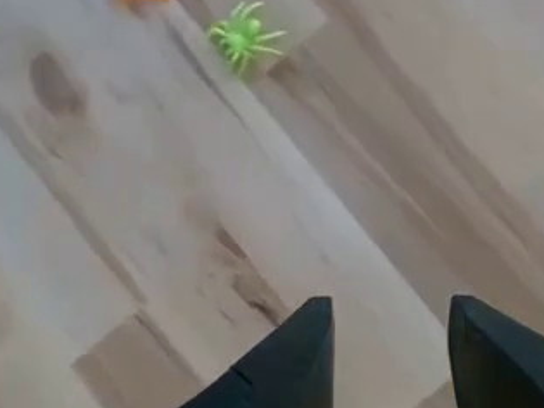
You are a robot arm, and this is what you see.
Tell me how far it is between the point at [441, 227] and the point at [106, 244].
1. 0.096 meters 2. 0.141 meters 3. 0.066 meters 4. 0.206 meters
2
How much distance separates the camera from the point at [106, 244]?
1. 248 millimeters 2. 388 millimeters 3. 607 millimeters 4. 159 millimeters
1
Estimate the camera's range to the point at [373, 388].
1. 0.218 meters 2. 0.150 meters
1
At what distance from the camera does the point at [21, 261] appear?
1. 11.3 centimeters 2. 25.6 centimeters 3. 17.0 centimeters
2
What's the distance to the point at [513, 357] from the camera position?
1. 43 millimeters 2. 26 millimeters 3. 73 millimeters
3
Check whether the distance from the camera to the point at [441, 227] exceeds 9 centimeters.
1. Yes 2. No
1
